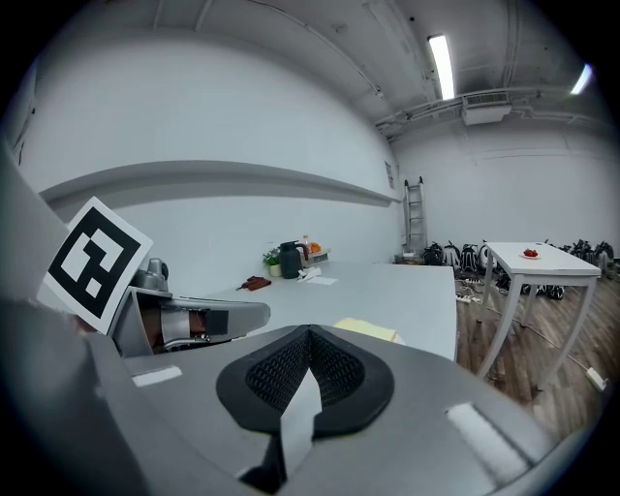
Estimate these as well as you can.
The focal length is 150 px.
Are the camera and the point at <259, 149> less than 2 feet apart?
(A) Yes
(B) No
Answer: B
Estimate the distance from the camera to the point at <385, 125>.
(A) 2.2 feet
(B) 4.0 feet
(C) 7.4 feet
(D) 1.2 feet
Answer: C
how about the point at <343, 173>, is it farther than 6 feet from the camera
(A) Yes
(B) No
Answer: B
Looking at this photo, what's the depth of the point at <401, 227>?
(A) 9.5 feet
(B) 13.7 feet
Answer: A
